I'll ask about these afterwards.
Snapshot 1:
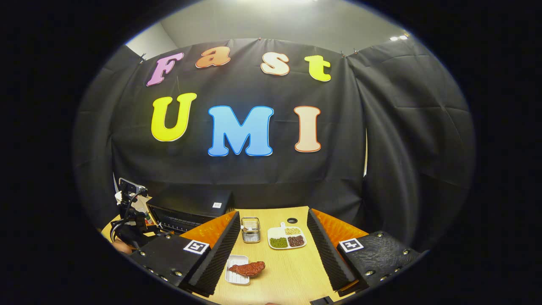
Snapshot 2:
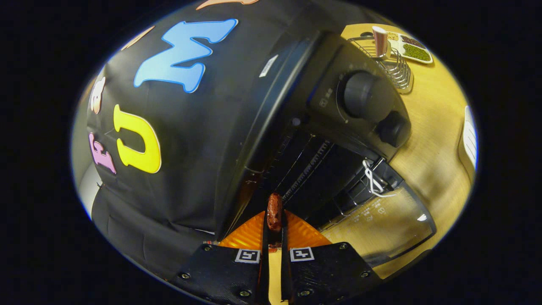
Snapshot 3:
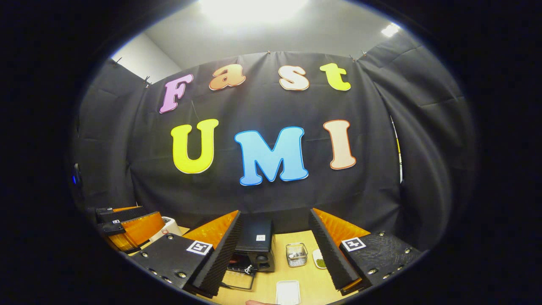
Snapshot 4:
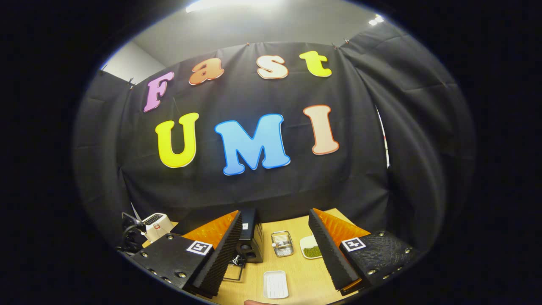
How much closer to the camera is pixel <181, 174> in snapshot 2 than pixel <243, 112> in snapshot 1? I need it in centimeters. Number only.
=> 21.4
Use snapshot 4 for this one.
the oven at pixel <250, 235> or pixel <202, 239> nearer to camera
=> pixel <202, 239>
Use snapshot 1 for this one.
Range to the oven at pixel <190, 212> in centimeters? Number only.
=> 36.7
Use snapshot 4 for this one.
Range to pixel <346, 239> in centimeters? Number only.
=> 7.0
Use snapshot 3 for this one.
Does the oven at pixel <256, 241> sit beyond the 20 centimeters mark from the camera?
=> yes
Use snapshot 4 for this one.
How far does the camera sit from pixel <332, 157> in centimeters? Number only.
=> 67.7
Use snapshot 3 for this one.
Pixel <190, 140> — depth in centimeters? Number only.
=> 63.8
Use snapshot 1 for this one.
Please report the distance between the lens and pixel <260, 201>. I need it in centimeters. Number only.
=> 72.7
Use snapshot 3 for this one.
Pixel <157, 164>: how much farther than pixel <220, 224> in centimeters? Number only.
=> 50.1
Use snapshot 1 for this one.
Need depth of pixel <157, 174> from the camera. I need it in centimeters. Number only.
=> 59.4
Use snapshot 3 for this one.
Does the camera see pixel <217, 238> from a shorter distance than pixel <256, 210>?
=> yes
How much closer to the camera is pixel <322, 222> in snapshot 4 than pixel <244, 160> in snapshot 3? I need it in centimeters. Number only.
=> 53.5
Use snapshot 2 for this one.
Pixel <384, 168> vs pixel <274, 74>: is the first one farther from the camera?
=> yes
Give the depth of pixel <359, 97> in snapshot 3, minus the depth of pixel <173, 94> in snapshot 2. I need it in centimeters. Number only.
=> 36.3
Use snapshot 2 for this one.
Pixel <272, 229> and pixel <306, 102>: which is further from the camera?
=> pixel <272, 229>
